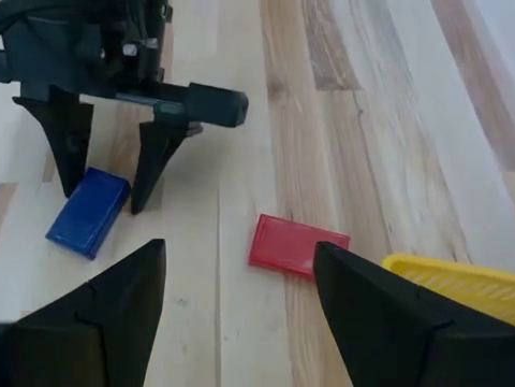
Would you mind estimating how wide the blue block at (x=85, y=220) is? Answer in centimeters.
=> ~3.7 centimetres
depth of the red block at (x=285, y=240)
Answer in centimeters.
=> ~23.6 centimetres
If you measured the blue block at (x=85, y=220) with a tape, what would you get along its longest side? Answer in centimeters.
=> ~6.2 centimetres
what is distance of the yellow tray at (x=510, y=296) to the camera
Answer in centimeters.
=> ~19.1 centimetres
The blue block at (x=85, y=220) to the yellow tray at (x=510, y=296), how far? Answer in centimeters.
=> ~26.6 centimetres
